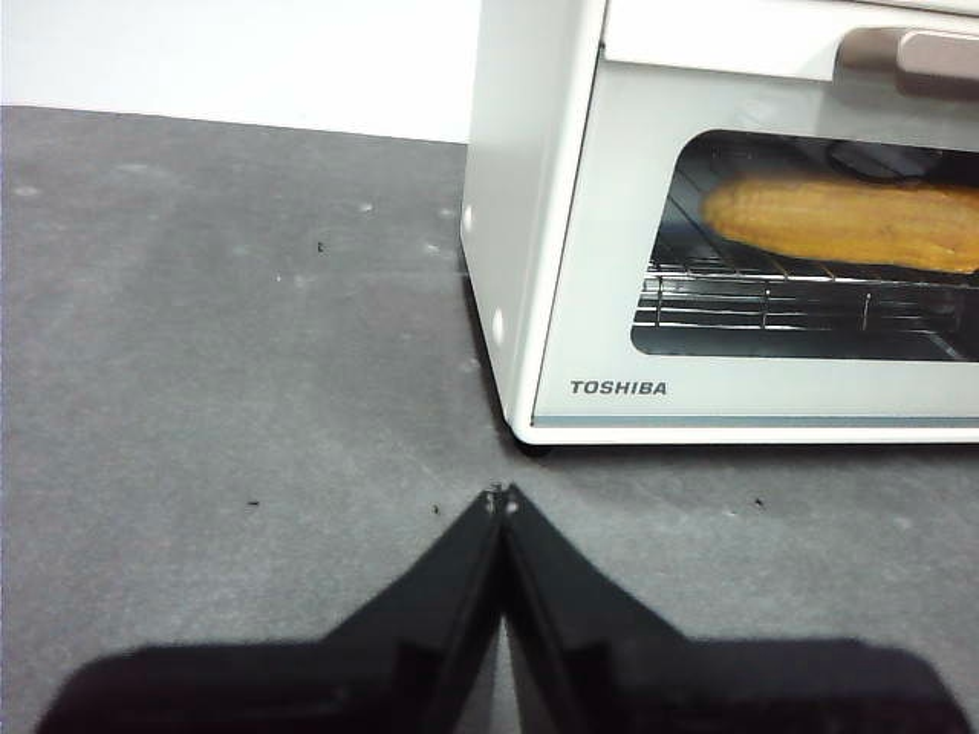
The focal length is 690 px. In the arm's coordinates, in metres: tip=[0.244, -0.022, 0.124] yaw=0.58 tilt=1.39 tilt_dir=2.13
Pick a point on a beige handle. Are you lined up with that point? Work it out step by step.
Beige handle: at (929, 61)
Where the gripper would land if lowered straight down: below the image
Gap right in the image ≈ 0.108 m
Gap up in the image ≈ 0.116 m
Image right, in the arm's axes = (cos(yaw), sin(yaw)) = (cos(0.58), sin(0.58)) = (0.836, 0.548)
Image up, in the arm's axes = (-sin(yaw), cos(yaw)) = (-0.548, 0.836)
Move = gap right × image right + gap up × image up = 0.108 × (0.836, 0.548) + 0.116 × (-0.548, 0.836) = (0.027, 0.156) m
New position = tip + move = (0.244, -0.022) + (0.027, 0.156) = (0.271, 0.134) m
Distance to move = √(0.027² + 0.156²) = 0.158 m
Lined up (within 0.02 m)? 0.158 ≥ 0.02, so no
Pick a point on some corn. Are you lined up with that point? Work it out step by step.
Corn: at (909, 225)
Where the gripper would land if lowered straight down: below the image
Gap right in the image ≈ 0.150 m
Gap up in the image ≈ 0.160 m
Image right, in the arm's axes = (cos(yaw), sin(yaw)) = (cos(0.58), sin(0.58)) = (0.836, 0.548)
Image up, in the arm's axes = (-sin(yaw), cos(yaw)) = (-0.548, 0.836)
Move = gap right × image right + gap up × image up = 0.150 × (0.836, 0.548) + 0.160 × (-0.548, 0.836) = (0.038, 0.216) m
New position = tip + move = (0.244, -0.022) + (0.038, 0.216) = (0.282, 0.194) m
Distance to move = √(0.038² + 0.216²) = 0.219 m
Lined up (within 0.02 m)? 0.219 ≥ 0.02, so no
